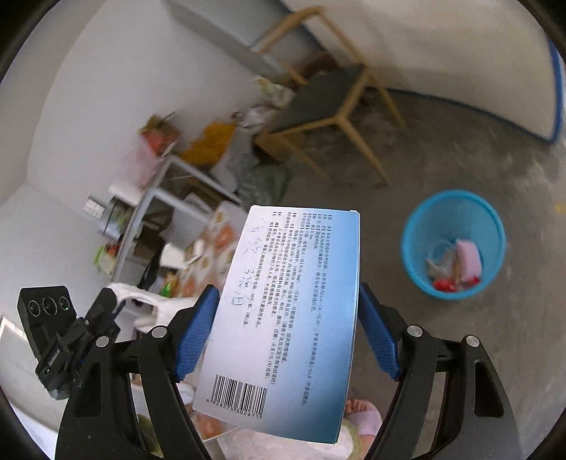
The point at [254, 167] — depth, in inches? It's roughly 55.2 inches from the lens.
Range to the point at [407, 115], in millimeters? The camera is 908 millimeters from the point at [407, 115].
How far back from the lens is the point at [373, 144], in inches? Approximately 39.1 inches.
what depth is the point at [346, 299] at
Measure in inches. 3.6 inches.
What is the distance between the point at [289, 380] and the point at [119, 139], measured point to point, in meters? approx 2.346 meters
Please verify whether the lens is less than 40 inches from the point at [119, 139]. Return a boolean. false
